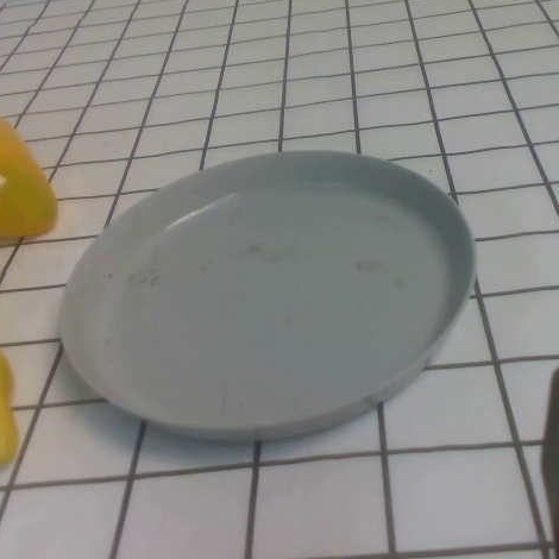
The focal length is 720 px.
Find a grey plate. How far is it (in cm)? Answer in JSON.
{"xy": [267, 286], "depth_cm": 36.9}
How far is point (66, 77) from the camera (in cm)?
61.9
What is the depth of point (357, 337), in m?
0.333
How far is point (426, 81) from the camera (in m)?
0.533
